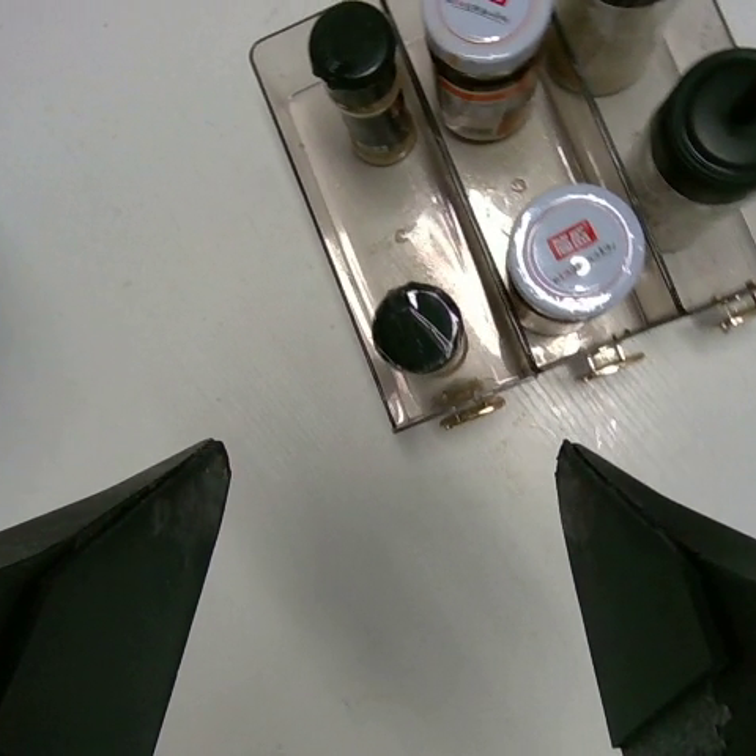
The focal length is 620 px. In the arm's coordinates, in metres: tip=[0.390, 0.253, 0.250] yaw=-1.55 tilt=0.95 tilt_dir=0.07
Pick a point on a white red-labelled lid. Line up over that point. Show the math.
White red-labelled lid: at (577, 244)
Where the gripper would land: (436, 436)
Gap right in the picture ≈ 0.068 m
Gap up in the picture ≈ 0.090 m
Picture right, in the arm's axes = (cos(yaw), sin(yaw)) = (cos(-1.55), sin(-1.55)) = (0.021, -1.000)
Picture up, in the arm's axes = (-sin(yaw), cos(yaw)) = (1.000, 0.021)
Move = gap right × picture right + gap up × picture up = 0.068 × (0.021, -1.000) + 0.090 × (1.000, 0.021) = (0.091, -0.066) m
Target = tip + move = (0.390, 0.253) + (0.091, -0.066) = (0.481, 0.187) m
Distance to move = √(0.091² + (-0.066)²) = 0.112 m
Already lined up (within 0.02 m)? 0.112 ≥ 0.02, so no
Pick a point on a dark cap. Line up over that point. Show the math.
Dark cap: at (352, 43)
Where the gripper would land: (436, 436)
Gap right in the picture ≈ -0.033 m
Gap up in the picture ≈ 0.180 m
Picture right, in the arm's axes = (cos(yaw), sin(yaw)) = (cos(-1.55), sin(-1.55)) = (0.021, -1.000)
Picture up, in the arm's axes = (-sin(yaw), cos(yaw)) = (1.000, 0.021)
Move = gap right × picture right + gap up × picture up = -0.033 × (0.021, -1.000) + 0.180 × (1.000, 0.021) = (0.179, 0.037) m
Target = tip + move = (0.390, 0.253) + (0.179, 0.037) = (0.569, 0.290) m
Distance to move = √(0.179² + 0.037²) = 0.183 m
Already lined up (within 0.02 m)? 0.183 ≥ 0.02, so no
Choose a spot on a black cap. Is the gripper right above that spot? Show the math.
Black cap: at (734, 125)
Where the gripper would land: (436, 436)
Gap right in the picture ≈ 0.132 m
Gap up in the picture ≈ 0.135 m
Picture right, in the arm's axes = (cos(yaw), sin(yaw)) = (cos(-1.55), sin(-1.55)) = (0.021, -1.000)
Picture up, in the arm's axes = (-sin(yaw), cos(yaw)) = (1.000, 0.021)
Move = gap right × picture right + gap up × picture up = 0.132 × (0.021, -1.000) + 0.135 × (1.000, 0.021) = (0.138, -0.129) m
Target = tip + move = (0.390, 0.253) + (0.138, -0.129) = (0.528, 0.124) m
Distance to move = √(0.138² + (-0.129)²) = 0.189 m
Lined up (within 0.02 m)? 0.189 ≥ 0.02, so no
